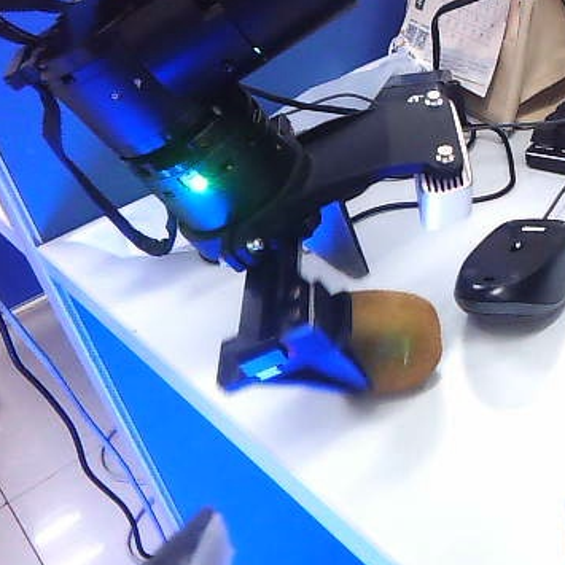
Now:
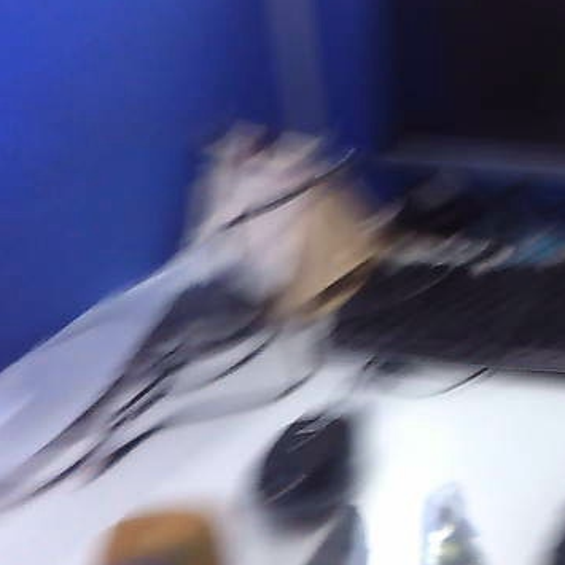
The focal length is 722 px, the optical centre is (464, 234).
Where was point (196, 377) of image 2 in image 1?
hidden
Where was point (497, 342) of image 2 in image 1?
out of view
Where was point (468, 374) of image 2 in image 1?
out of view
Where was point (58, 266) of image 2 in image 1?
hidden
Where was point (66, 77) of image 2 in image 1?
out of view
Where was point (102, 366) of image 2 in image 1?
hidden
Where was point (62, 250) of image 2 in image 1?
hidden
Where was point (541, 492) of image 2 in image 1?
out of view
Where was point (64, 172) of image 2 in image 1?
out of view
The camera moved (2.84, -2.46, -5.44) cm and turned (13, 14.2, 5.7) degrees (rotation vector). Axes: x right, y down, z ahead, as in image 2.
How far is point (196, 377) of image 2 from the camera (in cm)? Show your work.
In image 1: hidden, so can't triangulate
Estimated depth ≈ 61.2 cm
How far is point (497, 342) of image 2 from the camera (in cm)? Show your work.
In image 1: out of view, so can't triangulate
Estimated depth ≈ 56.7 cm
